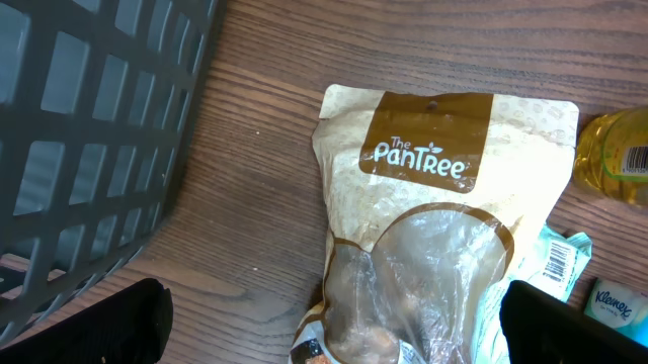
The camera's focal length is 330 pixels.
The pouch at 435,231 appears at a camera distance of 19.1 centimeters.
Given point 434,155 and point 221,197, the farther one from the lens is point 221,197.
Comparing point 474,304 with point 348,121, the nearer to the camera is point 474,304.
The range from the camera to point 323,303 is 23.7 centimeters.
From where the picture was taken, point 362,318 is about 19.9 centimeters away.
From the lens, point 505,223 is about 18.2 centimeters away.
